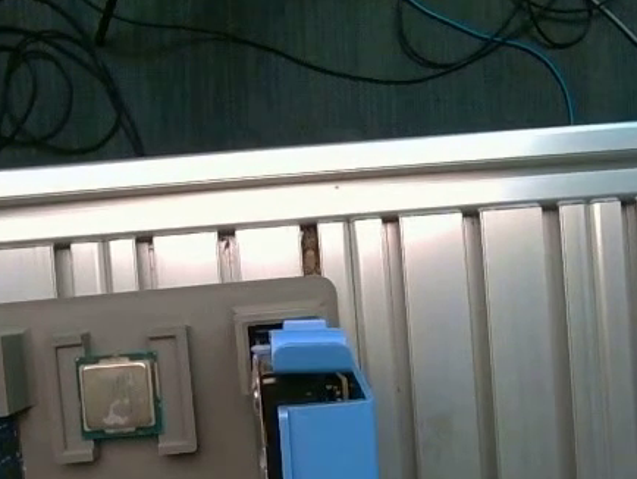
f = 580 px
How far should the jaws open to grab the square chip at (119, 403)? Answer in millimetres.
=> Around 35 mm.
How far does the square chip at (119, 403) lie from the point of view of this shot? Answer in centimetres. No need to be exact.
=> Around 26 cm.
